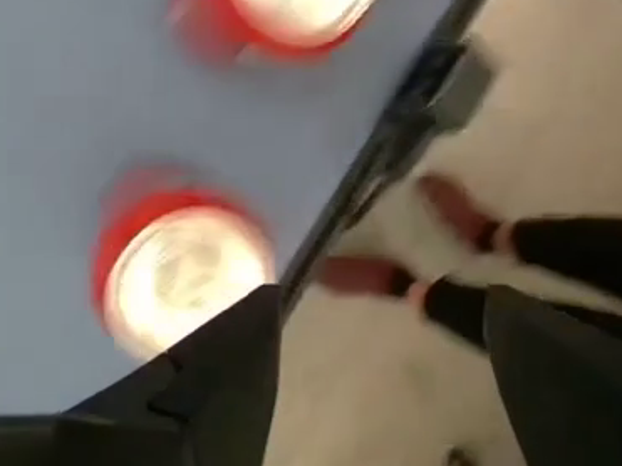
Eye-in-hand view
[INFO] depth at pixel (574,141): 1.46 meters
[INFO] pixel (430,346) depth: 1.53 meters
[INFO] pixel (329,201) depth estimate: 0.33 meters
[INFO] pixel (99,384) vs pixel (329,406) farther: pixel (329,406)
